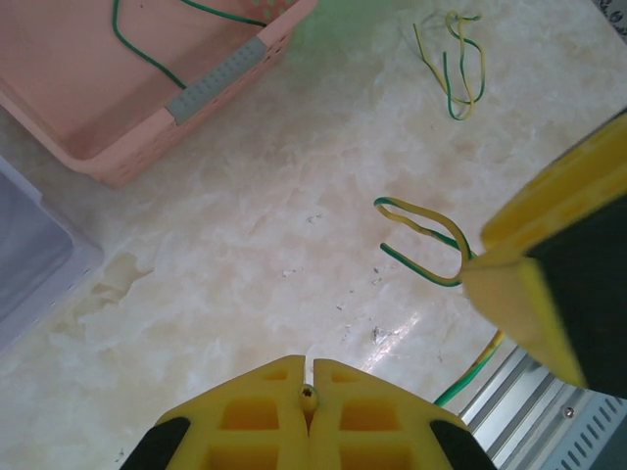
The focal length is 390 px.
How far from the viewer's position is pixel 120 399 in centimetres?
27.9

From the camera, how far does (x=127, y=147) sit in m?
0.224

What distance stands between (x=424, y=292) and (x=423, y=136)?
0.148 meters

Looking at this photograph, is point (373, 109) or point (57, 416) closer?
point (57, 416)

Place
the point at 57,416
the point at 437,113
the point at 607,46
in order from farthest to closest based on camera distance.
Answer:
the point at 607,46 > the point at 437,113 > the point at 57,416

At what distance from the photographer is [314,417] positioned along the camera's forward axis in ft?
0.214

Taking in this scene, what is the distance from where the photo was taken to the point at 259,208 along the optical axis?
32.3cm

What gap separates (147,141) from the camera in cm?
22.9

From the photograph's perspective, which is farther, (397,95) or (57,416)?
(397,95)

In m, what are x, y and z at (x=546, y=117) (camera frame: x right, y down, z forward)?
(0.256, -0.129, 0.409)

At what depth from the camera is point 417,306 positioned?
0.344m

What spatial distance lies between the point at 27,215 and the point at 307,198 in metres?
0.213

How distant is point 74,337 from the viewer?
0.278 metres

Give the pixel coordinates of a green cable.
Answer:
(145, 56)

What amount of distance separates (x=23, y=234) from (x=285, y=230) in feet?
0.640

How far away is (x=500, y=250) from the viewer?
0.342 feet

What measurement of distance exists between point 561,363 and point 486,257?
3.2 centimetres

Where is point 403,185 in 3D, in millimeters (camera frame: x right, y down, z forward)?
(89, -49, 357)
